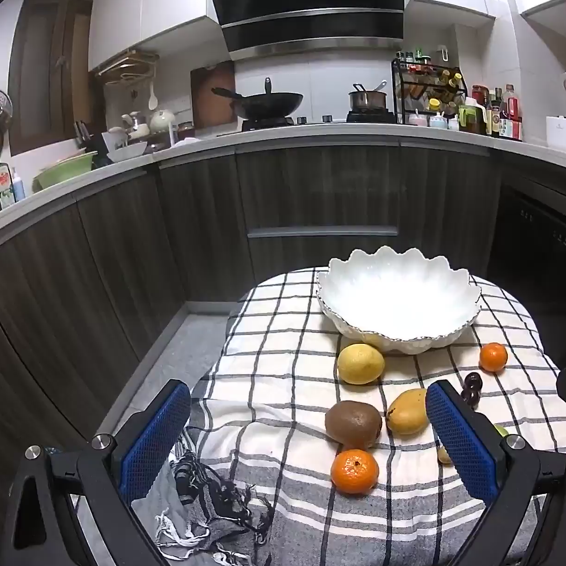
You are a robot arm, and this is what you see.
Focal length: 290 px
If the wok should be pushed away from the kiwi, do the fingers go on its left or right side in the camera image?
right
If one sentence says the empty white scalloped bowl at (398, 301) is not left of centre and another says the empty white scalloped bowl at (398, 301) is not right of centre, which sentence is correct, the first or the second?
the first
A hand reaching in from which edge of the photo is less likely to knock the empty white scalloped bowl at (398, 301), right or left?
left
Sweeping across the image from its left edge, which of the mango or the wok would the gripper draw level with first?
the wok
With only the camera's flash lighting them and equally reflective surfaces, which should I tell someone will look brighter, the wok or the mango?
the mango
